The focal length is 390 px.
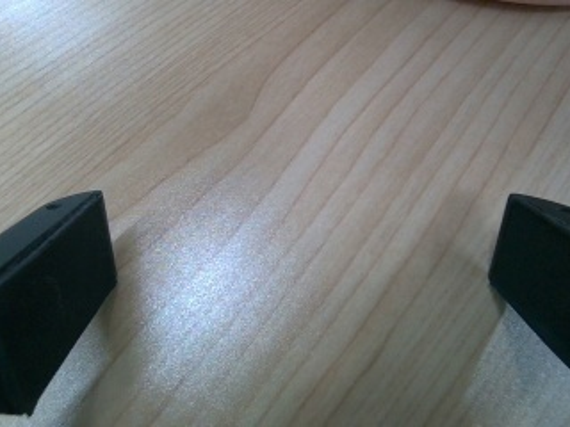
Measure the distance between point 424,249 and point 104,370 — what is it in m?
0.085

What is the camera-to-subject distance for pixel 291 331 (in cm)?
9.4

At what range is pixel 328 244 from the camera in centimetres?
10.3

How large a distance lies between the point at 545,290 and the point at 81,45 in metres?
0.147

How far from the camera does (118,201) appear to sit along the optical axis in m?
0.105

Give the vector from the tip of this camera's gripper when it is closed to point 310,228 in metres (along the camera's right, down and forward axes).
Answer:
(-0.001, 0.002, -0.007)

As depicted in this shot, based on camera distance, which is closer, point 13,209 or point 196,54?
point 13,209

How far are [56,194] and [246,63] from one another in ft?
0.231

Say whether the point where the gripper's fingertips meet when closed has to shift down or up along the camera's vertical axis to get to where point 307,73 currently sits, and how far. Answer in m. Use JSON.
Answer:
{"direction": "up", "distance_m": 0.047}

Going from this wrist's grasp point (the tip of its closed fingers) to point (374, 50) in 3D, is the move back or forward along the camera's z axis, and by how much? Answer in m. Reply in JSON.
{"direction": "forward", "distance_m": 0.018}

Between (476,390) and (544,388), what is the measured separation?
0.016m

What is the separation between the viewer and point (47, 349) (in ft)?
0.212

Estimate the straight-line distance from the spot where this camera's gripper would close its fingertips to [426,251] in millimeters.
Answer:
32

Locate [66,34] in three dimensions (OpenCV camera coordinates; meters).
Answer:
(-0.074, -0.061, 0.128)

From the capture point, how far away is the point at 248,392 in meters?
0.088

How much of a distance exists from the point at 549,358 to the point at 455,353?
0.89 inches

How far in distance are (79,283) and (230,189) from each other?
47mm

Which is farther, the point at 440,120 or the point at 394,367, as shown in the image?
the point at 440,120

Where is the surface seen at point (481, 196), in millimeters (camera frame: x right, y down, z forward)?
(55, -5, 110)

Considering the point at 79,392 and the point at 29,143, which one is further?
the point at 29,143

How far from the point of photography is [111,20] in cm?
13.1

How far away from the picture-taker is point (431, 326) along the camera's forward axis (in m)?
0.095

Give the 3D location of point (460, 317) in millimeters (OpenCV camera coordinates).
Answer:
(43, 26, 96)

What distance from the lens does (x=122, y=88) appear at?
0.121 meters

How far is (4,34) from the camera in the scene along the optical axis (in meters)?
0.127
